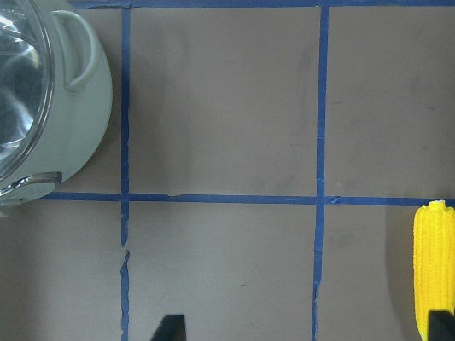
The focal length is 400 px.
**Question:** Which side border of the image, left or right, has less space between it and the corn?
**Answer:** right

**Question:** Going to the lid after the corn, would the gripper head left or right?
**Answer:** left

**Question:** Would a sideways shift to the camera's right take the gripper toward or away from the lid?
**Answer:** away from

